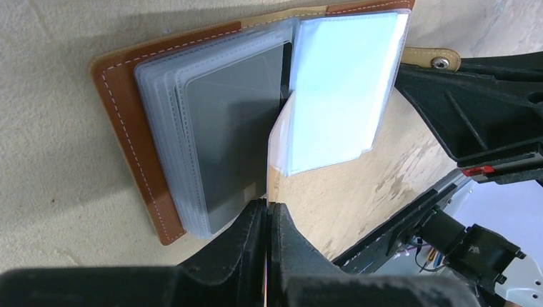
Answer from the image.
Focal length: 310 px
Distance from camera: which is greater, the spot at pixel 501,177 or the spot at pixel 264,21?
The spot at pixel 501,177.
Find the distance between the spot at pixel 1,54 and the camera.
88 mm.
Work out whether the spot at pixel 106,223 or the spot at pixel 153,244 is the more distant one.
The spot at pixel 153,244.
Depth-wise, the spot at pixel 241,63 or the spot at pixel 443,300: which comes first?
The spot at pixel 443,300.
